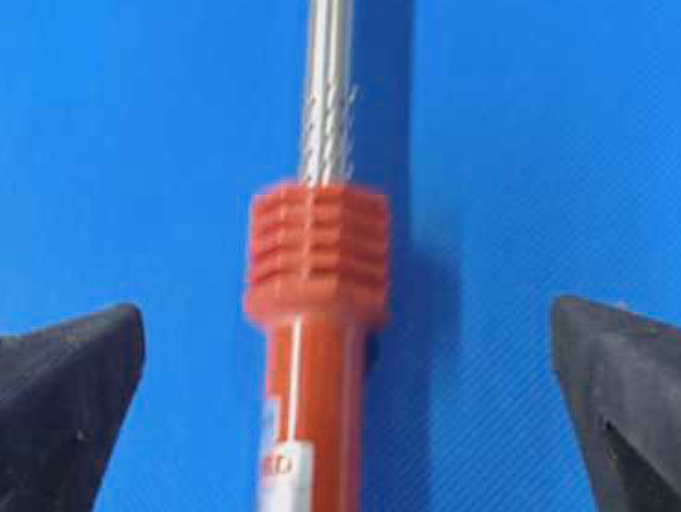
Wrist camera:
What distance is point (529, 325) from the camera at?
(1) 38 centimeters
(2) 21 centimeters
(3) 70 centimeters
(2)
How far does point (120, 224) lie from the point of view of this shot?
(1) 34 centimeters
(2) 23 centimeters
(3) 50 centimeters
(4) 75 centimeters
(2)
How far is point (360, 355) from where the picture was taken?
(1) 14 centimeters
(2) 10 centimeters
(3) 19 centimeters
(3)
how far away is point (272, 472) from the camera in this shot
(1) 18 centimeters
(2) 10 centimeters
(1)
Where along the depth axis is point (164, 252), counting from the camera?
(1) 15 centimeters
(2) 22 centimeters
(2)
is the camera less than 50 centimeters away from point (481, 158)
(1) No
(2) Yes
(2)
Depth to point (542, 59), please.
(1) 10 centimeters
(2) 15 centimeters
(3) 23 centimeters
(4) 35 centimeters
(3)
